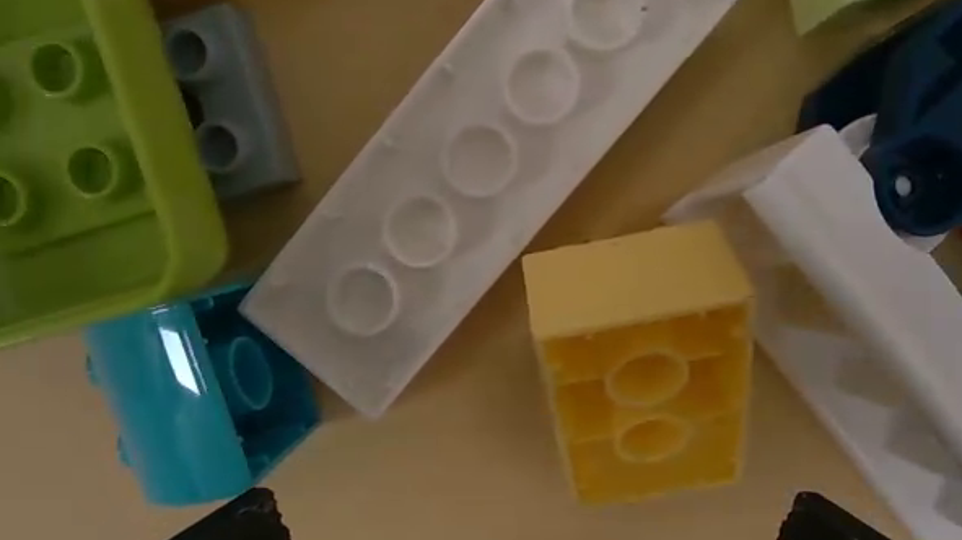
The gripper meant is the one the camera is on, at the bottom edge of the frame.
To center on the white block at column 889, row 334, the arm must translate right.
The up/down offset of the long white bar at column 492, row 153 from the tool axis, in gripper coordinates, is 4.7 cm up.
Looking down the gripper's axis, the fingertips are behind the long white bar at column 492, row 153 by 4.0 cm.
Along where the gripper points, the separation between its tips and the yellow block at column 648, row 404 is 1.5 cm.
